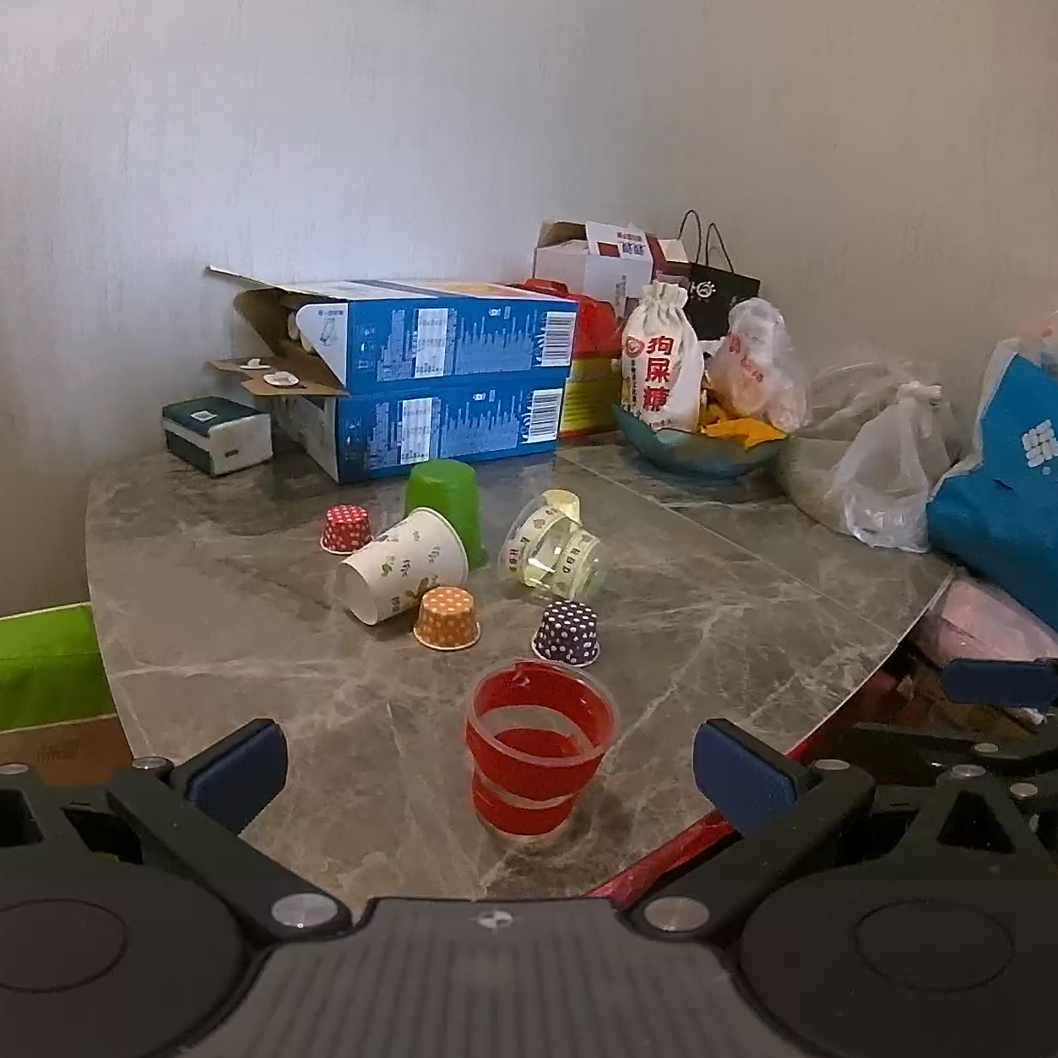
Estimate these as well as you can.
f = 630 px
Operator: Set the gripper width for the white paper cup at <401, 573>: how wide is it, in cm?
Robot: Around 5.6 cm across.
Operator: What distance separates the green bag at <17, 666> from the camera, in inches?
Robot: Its depth is about 15.8 in.
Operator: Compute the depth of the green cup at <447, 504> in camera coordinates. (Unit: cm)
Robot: Maybe 50.4 cm.
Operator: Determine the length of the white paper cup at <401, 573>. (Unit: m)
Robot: Roughly 0.100 m at its longest.
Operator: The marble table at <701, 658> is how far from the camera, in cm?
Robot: It's about 45.3 cm away.
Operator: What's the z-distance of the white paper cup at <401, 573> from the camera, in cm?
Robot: Estimated at 44.0 cm.
